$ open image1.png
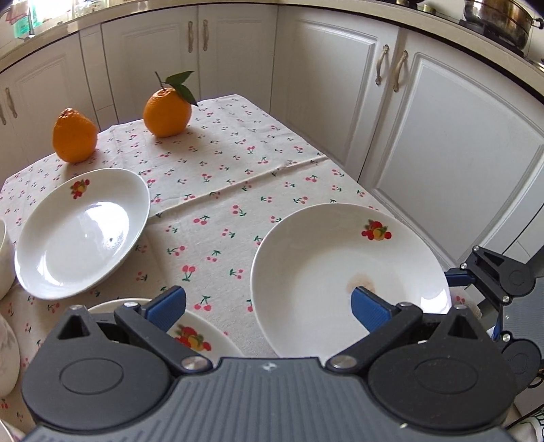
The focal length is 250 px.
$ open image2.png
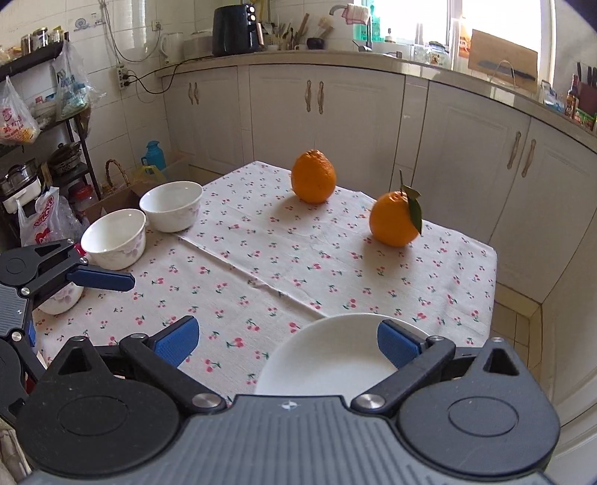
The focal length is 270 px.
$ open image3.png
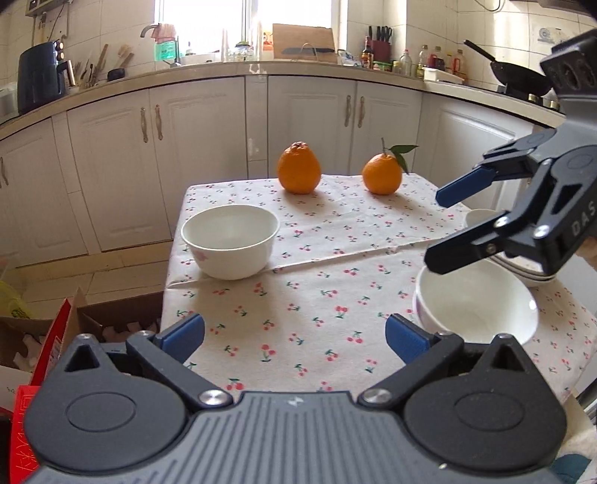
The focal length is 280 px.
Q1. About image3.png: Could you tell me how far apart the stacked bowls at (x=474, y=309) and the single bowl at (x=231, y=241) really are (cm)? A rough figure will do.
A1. 29 centimetres

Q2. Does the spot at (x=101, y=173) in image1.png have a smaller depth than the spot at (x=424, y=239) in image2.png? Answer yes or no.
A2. yes

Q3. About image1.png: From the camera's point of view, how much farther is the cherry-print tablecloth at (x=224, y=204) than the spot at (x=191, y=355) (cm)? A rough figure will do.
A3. 22 centimetres

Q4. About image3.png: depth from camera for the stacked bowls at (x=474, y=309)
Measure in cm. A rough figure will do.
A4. 23 centimetres

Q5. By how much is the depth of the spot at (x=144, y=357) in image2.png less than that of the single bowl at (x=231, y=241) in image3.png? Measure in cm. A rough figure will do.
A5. 27 centimetres

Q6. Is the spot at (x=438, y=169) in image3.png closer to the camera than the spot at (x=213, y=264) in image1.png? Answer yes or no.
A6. no

